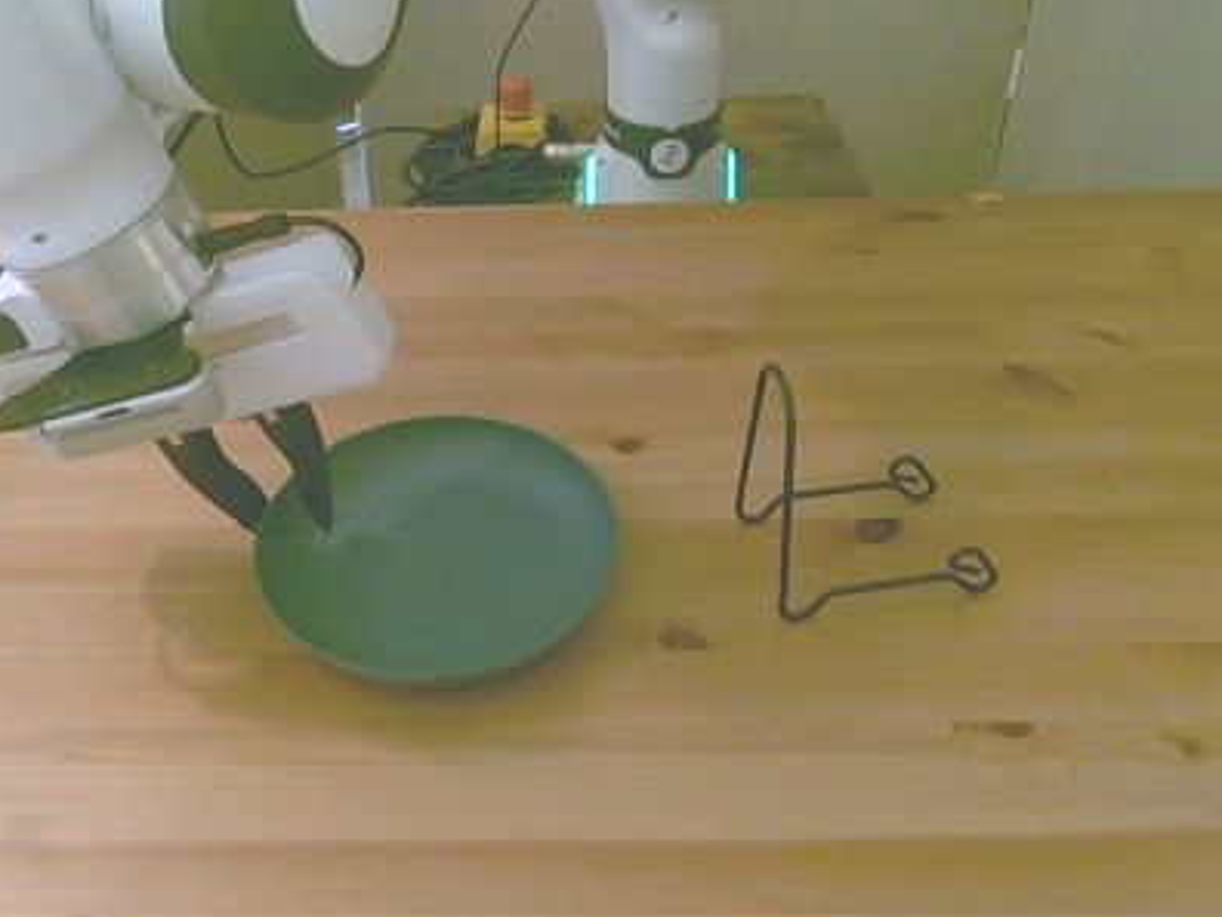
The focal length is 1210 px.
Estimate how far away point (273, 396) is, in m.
0.585
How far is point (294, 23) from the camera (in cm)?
46.4
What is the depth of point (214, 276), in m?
0.554
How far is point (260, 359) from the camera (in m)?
0.571
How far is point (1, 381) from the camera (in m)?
0.585
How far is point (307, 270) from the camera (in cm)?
54.0
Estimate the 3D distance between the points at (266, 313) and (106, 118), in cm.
11.4
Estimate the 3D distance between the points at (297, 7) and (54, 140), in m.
0.114
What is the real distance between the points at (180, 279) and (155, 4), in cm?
12.1
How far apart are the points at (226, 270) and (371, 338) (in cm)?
7.4
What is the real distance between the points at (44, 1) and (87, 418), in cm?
22.0
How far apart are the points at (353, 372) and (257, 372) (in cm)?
4.6
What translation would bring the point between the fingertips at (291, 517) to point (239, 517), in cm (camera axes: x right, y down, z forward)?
-2.6, -0.3, -1.4
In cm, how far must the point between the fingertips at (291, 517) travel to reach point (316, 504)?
3.2
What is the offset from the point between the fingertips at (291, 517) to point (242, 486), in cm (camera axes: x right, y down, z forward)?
-2.6, -1.8, -0.7
